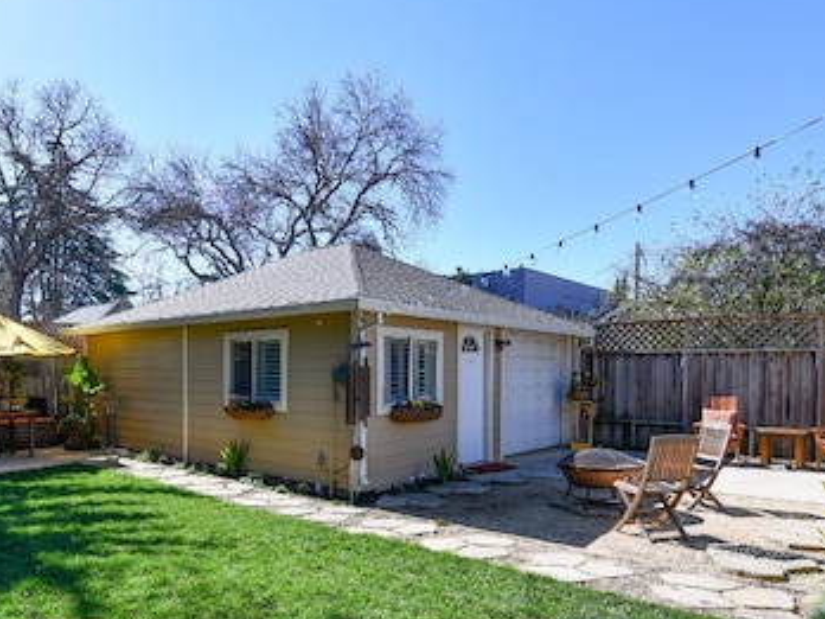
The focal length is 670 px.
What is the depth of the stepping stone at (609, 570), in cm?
488.9
